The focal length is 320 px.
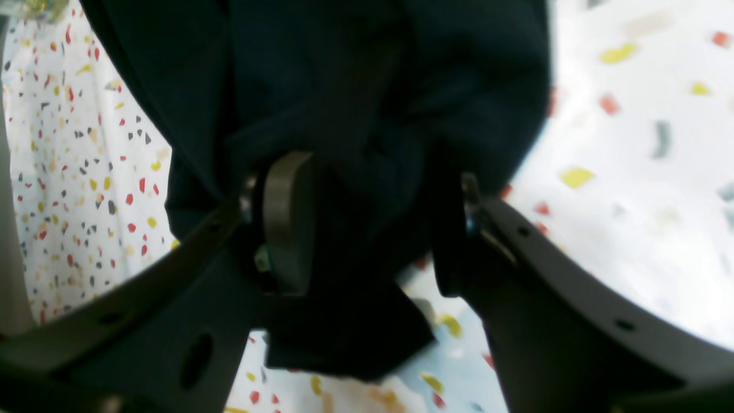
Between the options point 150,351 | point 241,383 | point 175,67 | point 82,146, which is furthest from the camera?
point 82,146

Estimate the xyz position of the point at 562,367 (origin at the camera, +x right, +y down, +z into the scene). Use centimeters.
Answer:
(3.7, 3.0, 6.0)

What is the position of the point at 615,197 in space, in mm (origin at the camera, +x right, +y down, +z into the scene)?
(100, -4, 130)

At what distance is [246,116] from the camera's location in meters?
0.17

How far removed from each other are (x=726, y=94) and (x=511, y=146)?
7.5 cm

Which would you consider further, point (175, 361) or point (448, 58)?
point (448, 58)

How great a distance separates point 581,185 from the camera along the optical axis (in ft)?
0.44

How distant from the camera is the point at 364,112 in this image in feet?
0.48

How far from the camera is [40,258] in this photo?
1.270ft

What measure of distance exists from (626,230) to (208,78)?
0.20 m

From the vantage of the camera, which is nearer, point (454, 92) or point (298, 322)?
point (454, 92)

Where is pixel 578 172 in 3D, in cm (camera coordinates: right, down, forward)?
(8.9, -1.4, 13.5)

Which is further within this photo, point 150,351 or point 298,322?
point 298,322

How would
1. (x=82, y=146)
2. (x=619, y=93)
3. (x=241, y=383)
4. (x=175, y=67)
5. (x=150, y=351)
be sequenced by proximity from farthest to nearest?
(x=82, y=146) > (x=241, y=383) > (x=175, y=67) > (x=619, y=93) > (x=150, y=351)

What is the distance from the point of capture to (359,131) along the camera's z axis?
0.484 ft

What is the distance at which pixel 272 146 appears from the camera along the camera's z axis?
0.15 meters

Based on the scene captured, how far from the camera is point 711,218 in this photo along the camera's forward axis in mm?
117

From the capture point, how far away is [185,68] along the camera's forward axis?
165 millimetres

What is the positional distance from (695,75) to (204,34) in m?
0.21

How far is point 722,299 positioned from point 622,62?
97 mm

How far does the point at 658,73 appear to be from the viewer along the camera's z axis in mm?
121

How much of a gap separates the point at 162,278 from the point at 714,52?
0.19 m

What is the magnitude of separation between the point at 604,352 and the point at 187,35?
20.1 cm
